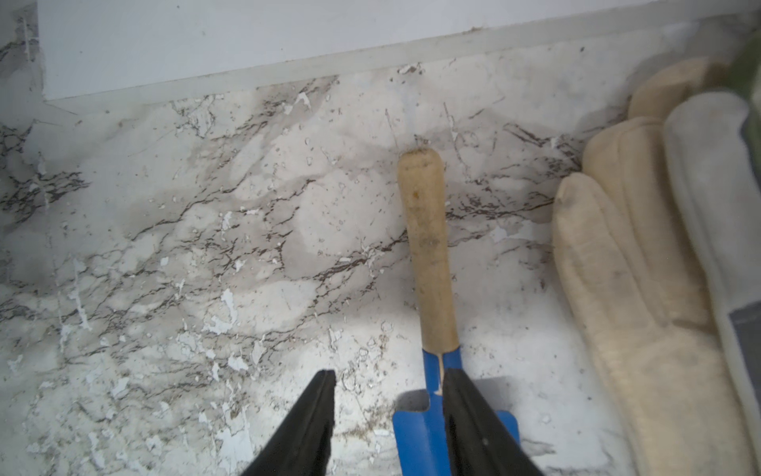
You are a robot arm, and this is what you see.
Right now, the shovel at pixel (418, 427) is 2.2 in from the gripper tips.
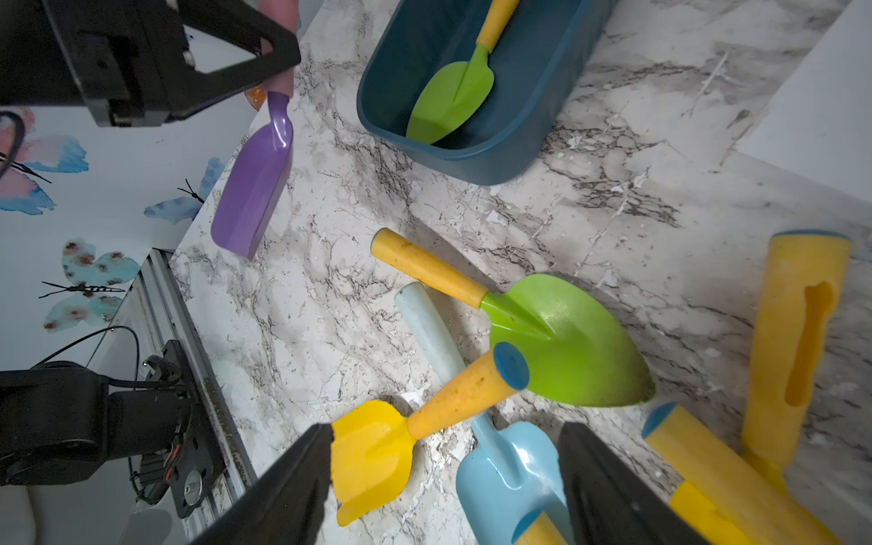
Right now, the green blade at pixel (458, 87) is 11.0 in from the gripper tips.
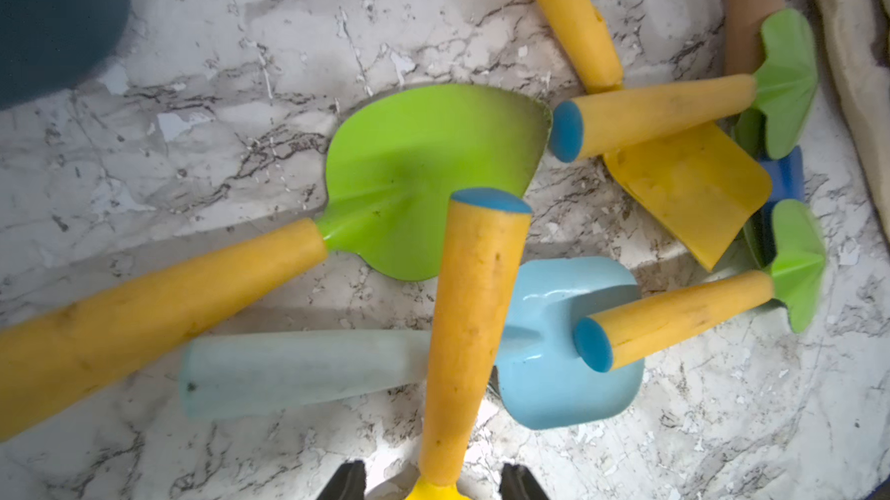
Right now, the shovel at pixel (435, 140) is 4.8 in from the gripper tips.
